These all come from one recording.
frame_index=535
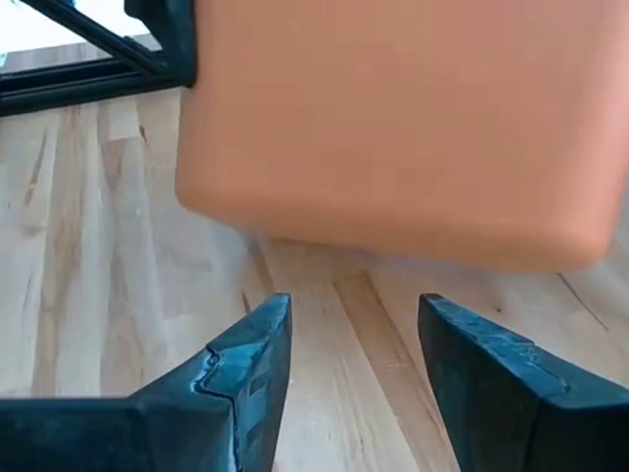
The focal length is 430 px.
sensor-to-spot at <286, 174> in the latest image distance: 219 mm
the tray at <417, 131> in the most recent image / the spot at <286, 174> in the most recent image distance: 68 mm
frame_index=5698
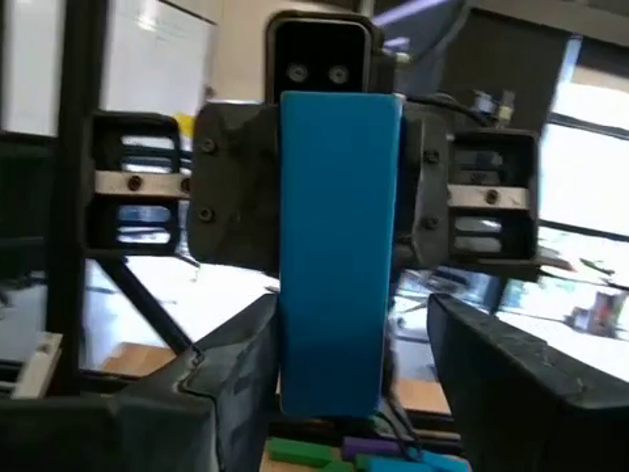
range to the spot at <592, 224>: 3376 mm
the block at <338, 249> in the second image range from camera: 98 mm
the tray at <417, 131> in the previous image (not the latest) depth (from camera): 200 mm
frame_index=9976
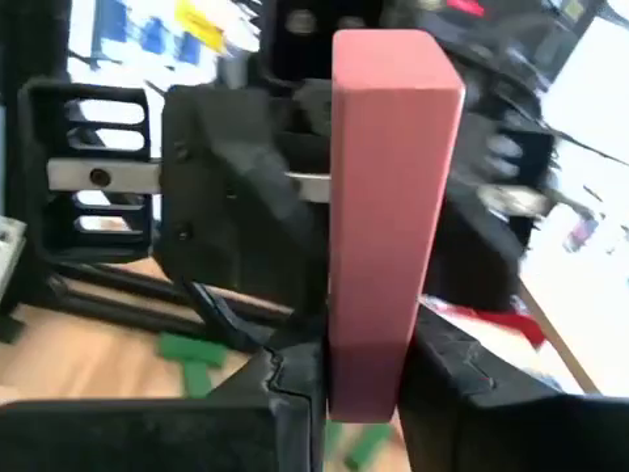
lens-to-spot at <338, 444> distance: 452 mm
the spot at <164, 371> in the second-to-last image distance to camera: 66 mm
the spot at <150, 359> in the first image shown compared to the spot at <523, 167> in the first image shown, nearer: The spot at <523, 167> in the first image shown
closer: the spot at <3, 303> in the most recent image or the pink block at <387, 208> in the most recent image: The pink block at <387, 208> in the most recent image
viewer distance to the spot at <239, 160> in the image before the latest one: 149 mm
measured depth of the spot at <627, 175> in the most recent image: 2909 mm
